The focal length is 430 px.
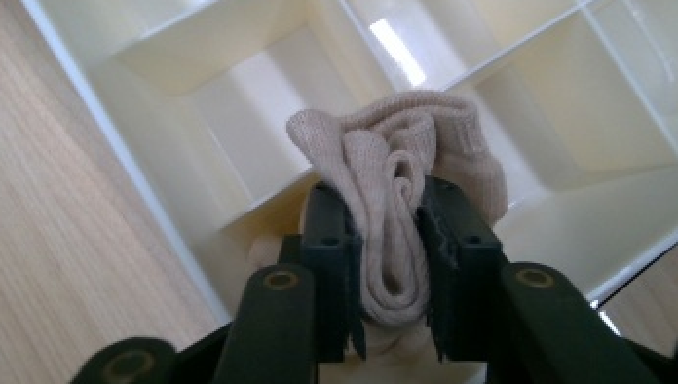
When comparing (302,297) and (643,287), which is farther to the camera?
(643,287)

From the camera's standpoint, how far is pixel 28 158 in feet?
0.535

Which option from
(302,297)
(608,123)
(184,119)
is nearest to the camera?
(302,297)

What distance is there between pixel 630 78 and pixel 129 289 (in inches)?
7.39

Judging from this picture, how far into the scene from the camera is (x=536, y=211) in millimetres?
169

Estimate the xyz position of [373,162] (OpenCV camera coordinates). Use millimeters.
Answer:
(7, -6, 86)

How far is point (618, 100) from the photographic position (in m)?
0.136

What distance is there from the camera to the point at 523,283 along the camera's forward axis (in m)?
0.067

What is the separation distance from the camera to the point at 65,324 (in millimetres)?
160

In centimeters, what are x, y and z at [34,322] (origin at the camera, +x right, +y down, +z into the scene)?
(-11.4, 4.9, 16.0)

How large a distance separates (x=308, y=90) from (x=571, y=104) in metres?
0.099

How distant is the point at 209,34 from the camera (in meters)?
0.135

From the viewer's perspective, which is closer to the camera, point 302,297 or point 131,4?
point 302,297

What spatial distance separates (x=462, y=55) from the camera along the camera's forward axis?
0.171m

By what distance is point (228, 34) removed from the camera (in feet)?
0.466

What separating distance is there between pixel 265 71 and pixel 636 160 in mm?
138

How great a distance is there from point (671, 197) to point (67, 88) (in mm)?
206
